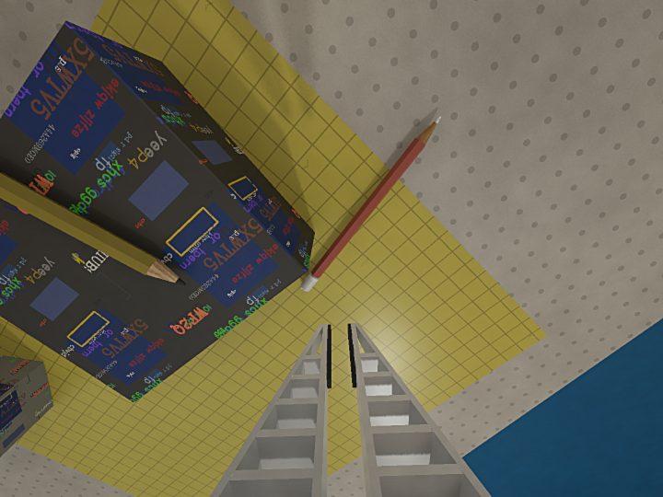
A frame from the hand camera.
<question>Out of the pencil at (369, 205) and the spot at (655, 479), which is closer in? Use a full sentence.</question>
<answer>When the pencil at (369, 205) and the spot at (655, 479) are compared by distance to the camera, the closer is the pencil at (369, 205).</answer>
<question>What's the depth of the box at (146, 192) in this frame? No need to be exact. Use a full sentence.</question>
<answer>The depth of the box at (146, 192) is 5 inches.</answer>
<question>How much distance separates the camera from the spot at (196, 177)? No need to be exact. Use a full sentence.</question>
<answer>The range from the camera to the spot at (196, 177) is 5 inches.</answer>
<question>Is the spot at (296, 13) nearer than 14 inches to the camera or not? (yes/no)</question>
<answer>yes</answer>
